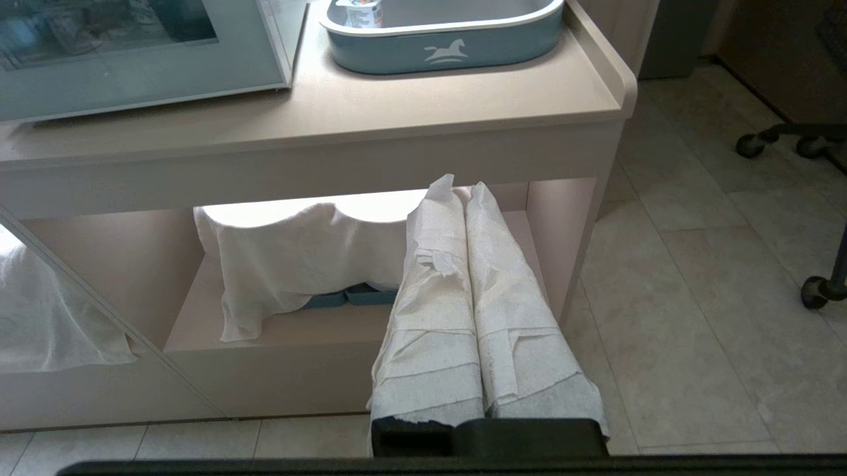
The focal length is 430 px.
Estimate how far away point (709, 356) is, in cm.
118.8
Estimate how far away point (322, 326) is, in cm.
89.9
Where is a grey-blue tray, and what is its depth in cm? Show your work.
Location: (502, 43)
Edge pixels: (329, 37), (560, 37)
Size in pixels = 560 - 329 = 231 px
Real size ≈ 31.3 cm
Distance = focal length * real size / size in pixels = 430 * 31.3 / 231 = 58.3 cm
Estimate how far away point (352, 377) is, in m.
0.985
